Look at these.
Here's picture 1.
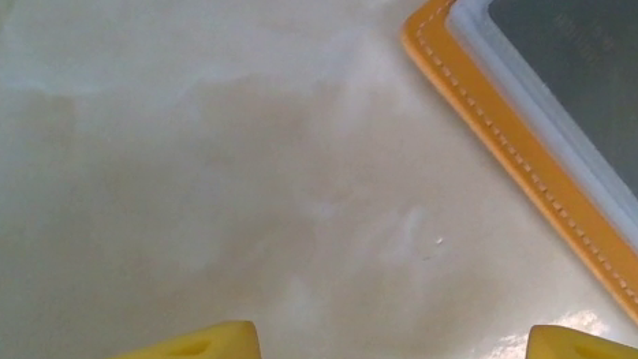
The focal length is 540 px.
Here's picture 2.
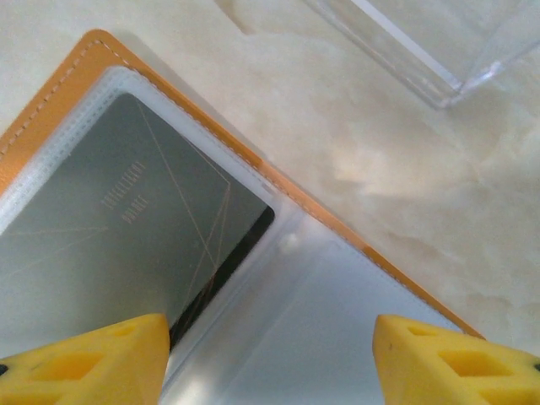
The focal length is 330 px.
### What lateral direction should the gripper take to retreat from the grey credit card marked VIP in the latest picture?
right

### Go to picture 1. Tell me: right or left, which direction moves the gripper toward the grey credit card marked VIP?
right

